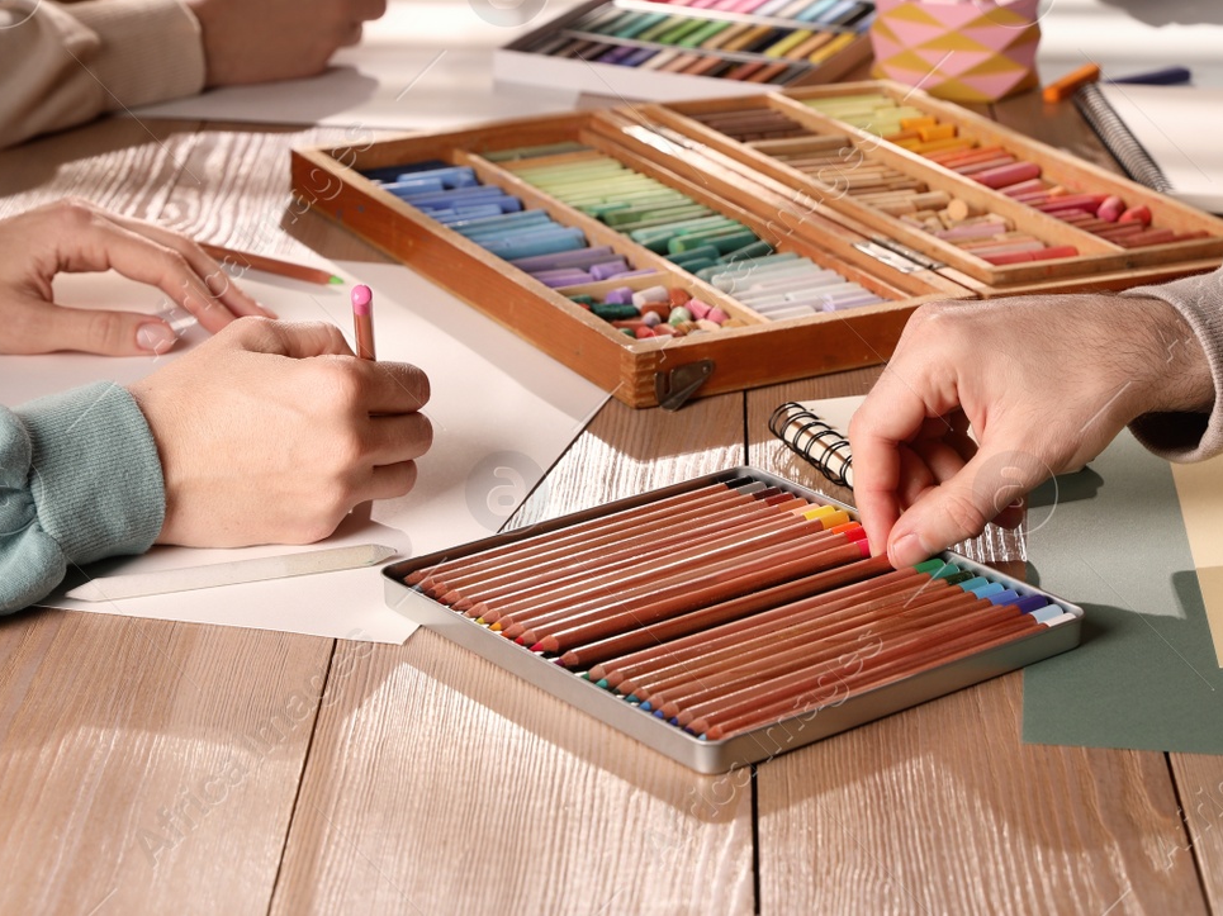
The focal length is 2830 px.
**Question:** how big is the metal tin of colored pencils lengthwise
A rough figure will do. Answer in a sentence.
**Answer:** The object referred to as the metal tin of colored pencils is roughly 224 millimeters long.

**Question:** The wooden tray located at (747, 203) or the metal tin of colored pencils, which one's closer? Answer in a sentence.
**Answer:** Of the metal tin of colored pencils and the wooden tray located at (747, 203), the one in front from the camera's view is the metal tin of colored pencils.

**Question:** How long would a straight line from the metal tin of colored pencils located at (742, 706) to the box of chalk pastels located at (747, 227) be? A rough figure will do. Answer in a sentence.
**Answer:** A straight line from the metal tin of colored pencils located at (742, 706) to the box of chalk pastels located at (747, 227) would be 415 millimeters long.

